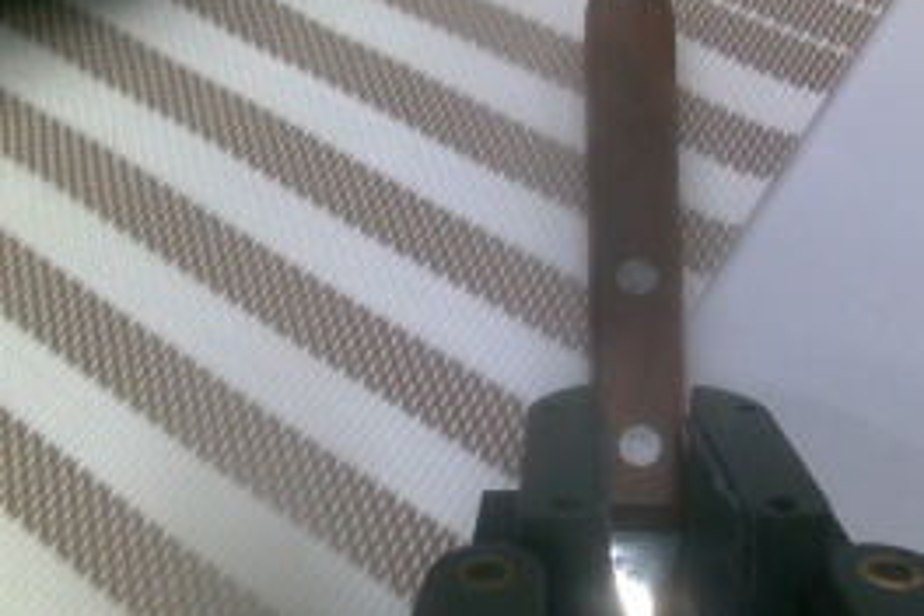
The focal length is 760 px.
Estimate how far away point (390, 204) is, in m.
0.129
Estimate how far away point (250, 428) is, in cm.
11.5
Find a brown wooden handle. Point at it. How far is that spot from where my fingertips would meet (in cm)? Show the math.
Where the fingertips would meet: at (633, 449), depth ~ 11.2 cm
Brown wooden handle: at (621, 344), depth ~ 9.0 cm
Ahead = object depth - fingertip depth = 9.0 - 11.2 = -2.2 cm
Right of the fingertips ~ -0.3 cm
Down from the fingertips ~ -1.4 cm
Total distance = sqrt(ahead**2 + right**2 + down**2) = sqrt((-2.2)**2 + (-0.3)**2 + (-1.4)**2) = 2.6 cm
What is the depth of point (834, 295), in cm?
12.1
